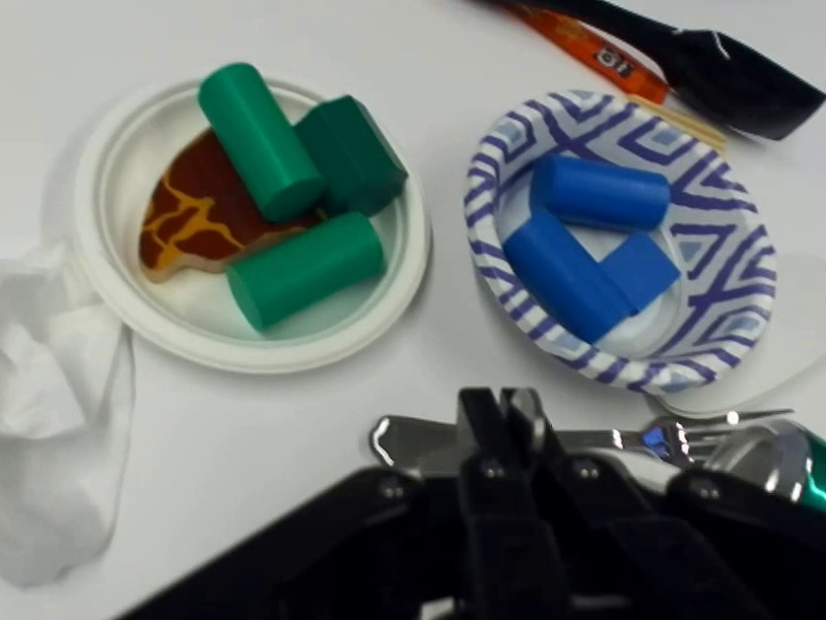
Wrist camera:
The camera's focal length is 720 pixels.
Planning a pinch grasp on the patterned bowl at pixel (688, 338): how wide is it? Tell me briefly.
The span of the patterned bowl at pixel (688, 338) from edge to edge is 5.7 inches.
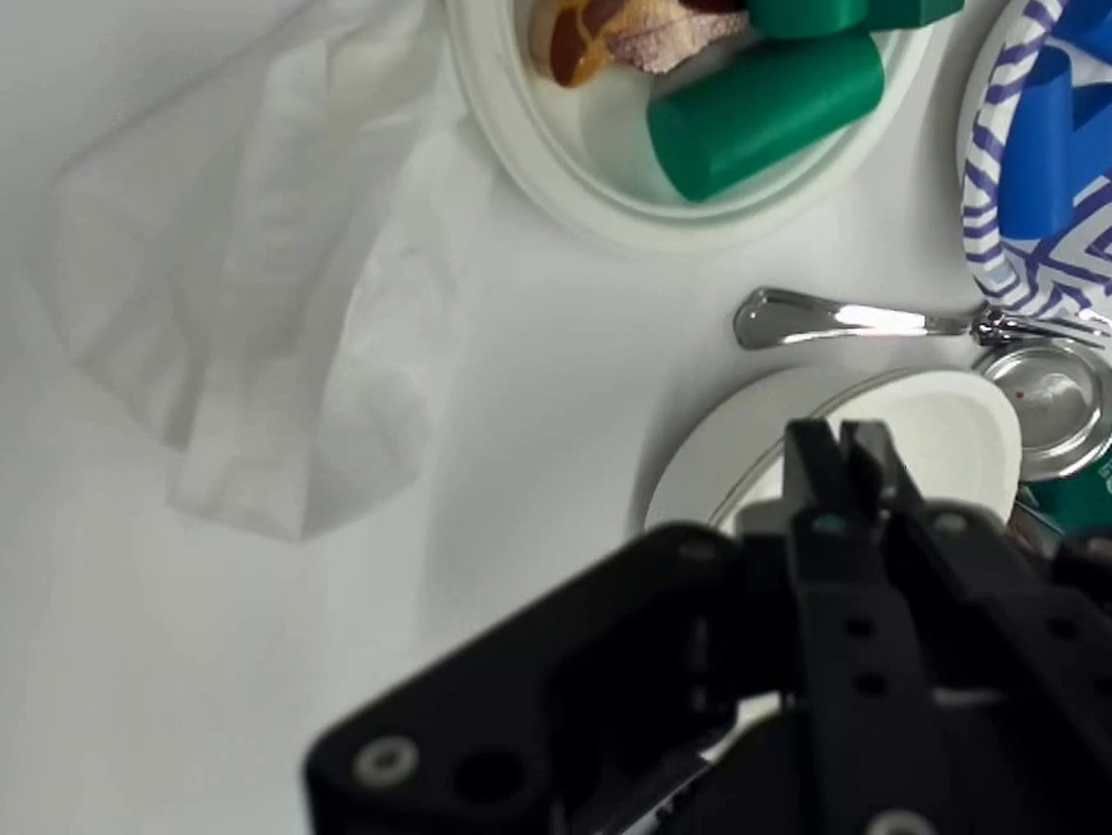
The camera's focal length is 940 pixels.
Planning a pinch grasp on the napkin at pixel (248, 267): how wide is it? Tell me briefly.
The span of the napkin at pixel (248, 267) from edge to edge is 4.0 inches.
